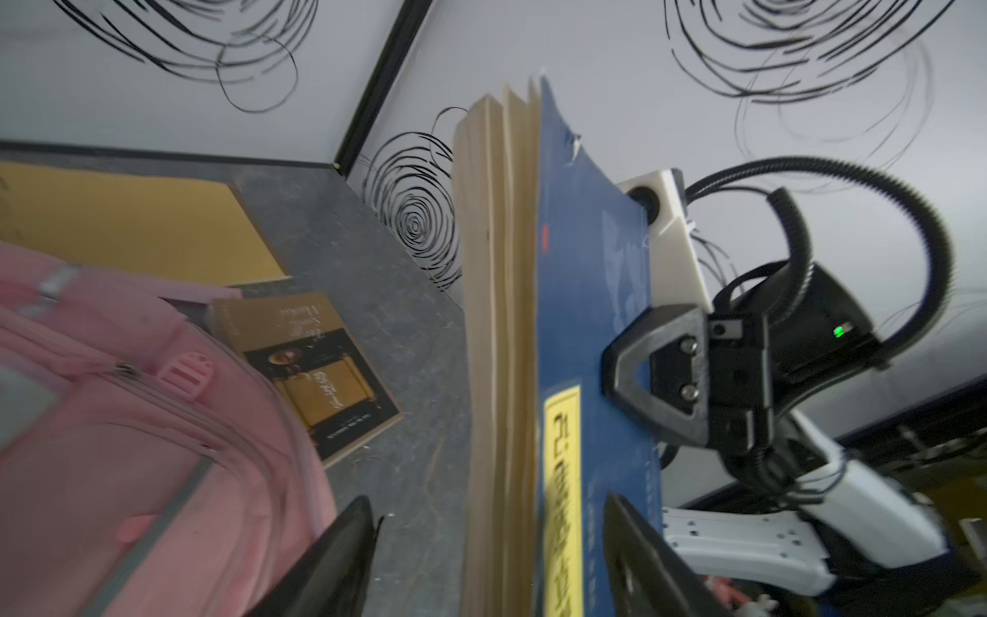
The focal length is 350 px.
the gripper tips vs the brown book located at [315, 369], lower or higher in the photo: lower
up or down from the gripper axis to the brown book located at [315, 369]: down
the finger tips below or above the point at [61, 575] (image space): above
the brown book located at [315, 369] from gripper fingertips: 15.4 in
